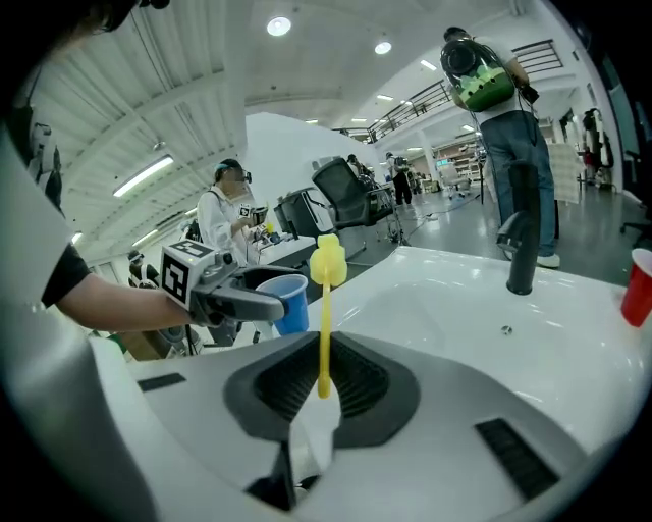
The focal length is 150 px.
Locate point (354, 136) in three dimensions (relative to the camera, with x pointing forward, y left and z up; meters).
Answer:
(4.371, -0.932, 4.061)

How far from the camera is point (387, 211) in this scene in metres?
1.401

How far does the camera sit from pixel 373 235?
7.440 ft

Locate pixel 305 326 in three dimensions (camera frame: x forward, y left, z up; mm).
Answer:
(209, 31, -102)

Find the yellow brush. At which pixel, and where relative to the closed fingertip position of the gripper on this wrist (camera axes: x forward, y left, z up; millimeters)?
[326, 295], offset (24, -7, 19)

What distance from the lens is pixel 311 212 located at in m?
2.500

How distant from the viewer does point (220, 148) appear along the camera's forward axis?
2.385 meters

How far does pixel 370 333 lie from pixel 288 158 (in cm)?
378.7

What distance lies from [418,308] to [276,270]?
24.7 cm

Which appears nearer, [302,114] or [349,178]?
[349,178]

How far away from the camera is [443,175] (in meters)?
3.113

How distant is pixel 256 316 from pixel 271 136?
3.966 metres

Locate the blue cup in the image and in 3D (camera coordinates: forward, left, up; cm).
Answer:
(295, 318), at (19.5, 4.1, -8.4)

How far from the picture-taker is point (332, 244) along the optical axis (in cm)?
14.5

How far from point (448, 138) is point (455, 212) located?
11.263ft

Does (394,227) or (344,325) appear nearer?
(344,325)

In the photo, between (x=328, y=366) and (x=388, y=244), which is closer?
(x=328, y=366)

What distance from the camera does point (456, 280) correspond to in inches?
9.19

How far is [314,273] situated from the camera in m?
0.142
